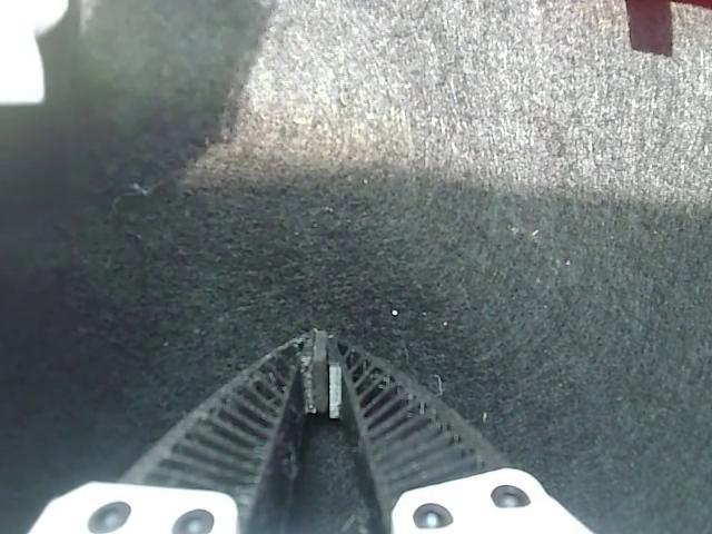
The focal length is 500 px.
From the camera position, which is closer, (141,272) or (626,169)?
(141,272)

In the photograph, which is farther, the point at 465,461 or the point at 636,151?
the point at 636,151

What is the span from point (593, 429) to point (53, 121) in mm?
148

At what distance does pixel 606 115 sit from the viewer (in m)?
0.140

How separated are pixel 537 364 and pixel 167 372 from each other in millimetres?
89

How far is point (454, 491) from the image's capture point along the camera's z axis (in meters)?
0.078

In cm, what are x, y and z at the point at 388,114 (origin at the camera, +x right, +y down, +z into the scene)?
(0.9, -3.6, 12.5)

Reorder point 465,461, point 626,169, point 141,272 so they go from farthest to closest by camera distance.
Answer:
point 626,169 > point 141,272 > point 465,461

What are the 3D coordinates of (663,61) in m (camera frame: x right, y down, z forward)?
(0.088, -0.056, 0.142)

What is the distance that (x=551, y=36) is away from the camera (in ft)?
0.456

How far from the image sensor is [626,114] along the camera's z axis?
14.1 cm

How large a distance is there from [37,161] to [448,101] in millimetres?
96

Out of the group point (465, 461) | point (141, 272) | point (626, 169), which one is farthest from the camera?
point (626, 169)

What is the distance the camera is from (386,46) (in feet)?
0.419

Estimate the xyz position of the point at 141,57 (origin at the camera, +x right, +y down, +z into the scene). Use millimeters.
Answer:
(-48, -46, 116)

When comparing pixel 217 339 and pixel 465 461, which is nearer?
pixel 465 461

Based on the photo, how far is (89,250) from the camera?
110 millimetres

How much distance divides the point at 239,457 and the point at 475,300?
0.069 m

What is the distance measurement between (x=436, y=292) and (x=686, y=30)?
10.6 cm

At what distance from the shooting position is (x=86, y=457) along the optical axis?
0.346 feet

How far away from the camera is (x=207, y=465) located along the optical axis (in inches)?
3.27

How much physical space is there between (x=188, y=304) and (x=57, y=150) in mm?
43

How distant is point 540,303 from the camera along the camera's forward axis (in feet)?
0.429
